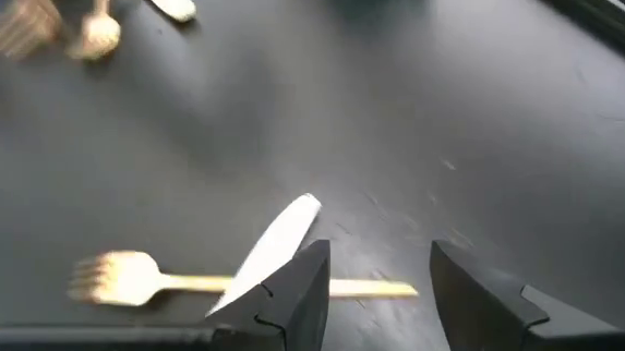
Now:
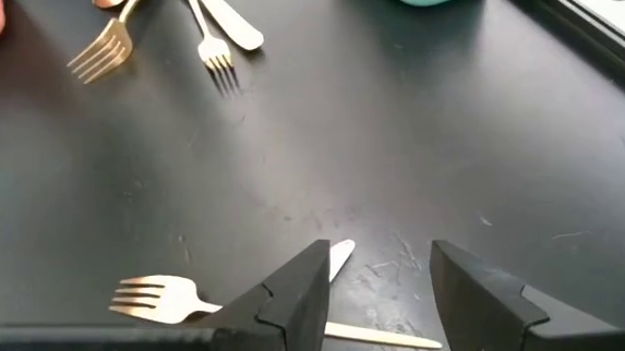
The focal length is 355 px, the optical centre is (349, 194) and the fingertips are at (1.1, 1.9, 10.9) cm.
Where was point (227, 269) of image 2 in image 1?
[188, 241]
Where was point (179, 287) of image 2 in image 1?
[137, 262]
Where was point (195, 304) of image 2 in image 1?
[161, 282]
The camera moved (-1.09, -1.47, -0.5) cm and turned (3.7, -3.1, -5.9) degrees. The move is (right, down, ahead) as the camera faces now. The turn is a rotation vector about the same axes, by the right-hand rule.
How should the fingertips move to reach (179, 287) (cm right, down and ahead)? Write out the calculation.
Match in image 1: (137, 262)
Lens distortion: small
Corrected for the turn = (137, 262) rotated by (-3.7, 3.1, 5.9) degrees = (153, 263)
Shift in x = 153 − 179 = -26 px
Pixels from centre = 153 − 349 = -196 px
Depth = (focal length × move right − pixels from centre × move ahead) / shift = (355 × (-1.09) − (-196) × (-0.5)) / (-26) = (-386.95 − 98) / (-26) = -484.95 / (-26) = 18.7 cm
Right of the camera = (x − centre x) × depth / focal length = (179 − 349) × 18.7 / 355 = -9.0 cm
Down from the camera = (y − centre y) × depth / focal length = (287 − 194) × 18.7 / 355 = 4.9 cm
From the fingertips = (right, down, depth) − fingertips = (-9.0, 4.9, 18.7) − (1.1, 1.9, 10.9) = (-10.1, 3.0, 7.8) cm
Between the fingers? no
